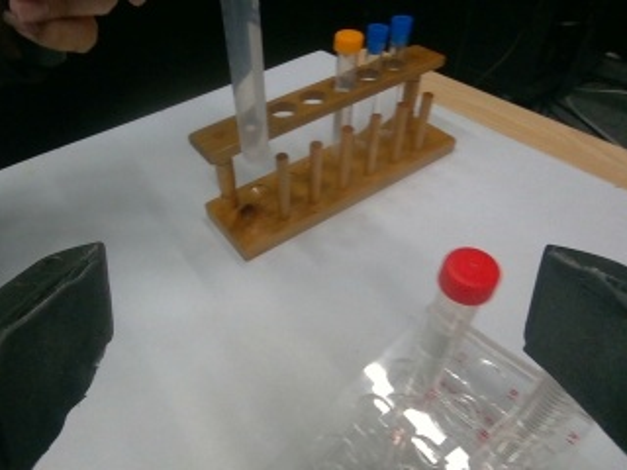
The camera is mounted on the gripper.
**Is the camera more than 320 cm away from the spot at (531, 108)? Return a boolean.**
false

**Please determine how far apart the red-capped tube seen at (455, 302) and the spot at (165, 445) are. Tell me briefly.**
approx 18.0 cm

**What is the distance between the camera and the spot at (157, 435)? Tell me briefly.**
About 23.8 cm from the camera.

